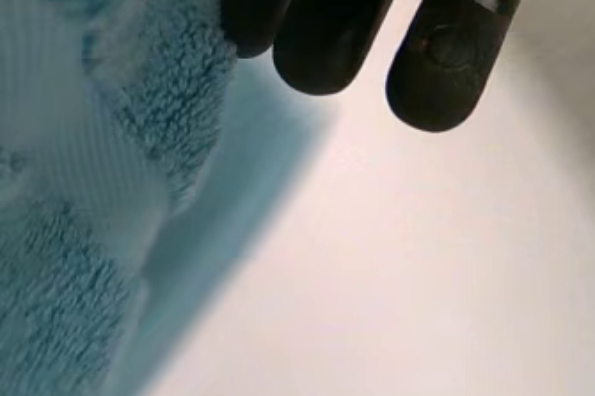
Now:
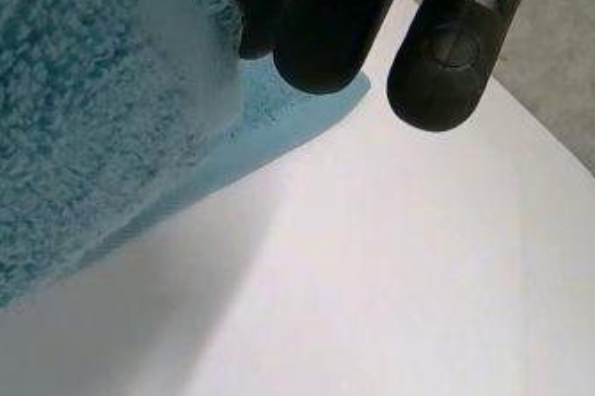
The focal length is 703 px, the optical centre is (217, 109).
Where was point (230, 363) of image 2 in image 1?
[177, 367]
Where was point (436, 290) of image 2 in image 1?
[414, 328]
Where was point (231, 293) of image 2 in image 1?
[200, 306]
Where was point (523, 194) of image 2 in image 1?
[562, 239]
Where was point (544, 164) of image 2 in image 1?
out of view
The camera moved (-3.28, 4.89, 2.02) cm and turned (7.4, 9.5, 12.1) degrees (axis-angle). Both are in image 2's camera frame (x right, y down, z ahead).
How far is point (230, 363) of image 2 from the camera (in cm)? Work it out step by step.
Match in image 1: (177, 367)
Lens distortion: small
Without the rotation = (177, 367) rotated by (-7.4, -9.5, -12.1) degrees = (123, 497)
Disparity in y = 497 − 363 = 134 px
Pixels from centre = 497 − 109 = 388 px
Depth = (focal length × move down − pixels from centre × move ahead) / disparity = (703 × 4.89 − 388 × 2.02) / 134 = (3437.67 − 783.76) / 134 = 2653.91 / 134 = 19.8 cm
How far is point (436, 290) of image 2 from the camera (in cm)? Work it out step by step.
Match in image 1: (414, 328)
Lens distortion: small
Without the rotation = (414, 328) rotated by (-7.4, -9.5, -12.1) degrees = (350, 386)
Disparity in y = 386 − 290 = 96 px
Pixels from centre = 386 − 109 = 277 px
Depth = (focal length × move down − pixels from centre × move ahead) / disparity = (703 × 4.89 − 277 × 2.02) / 96 = (3437.67 − 559.54) / 96 = 2878.13 / 96 = 30.0 cm
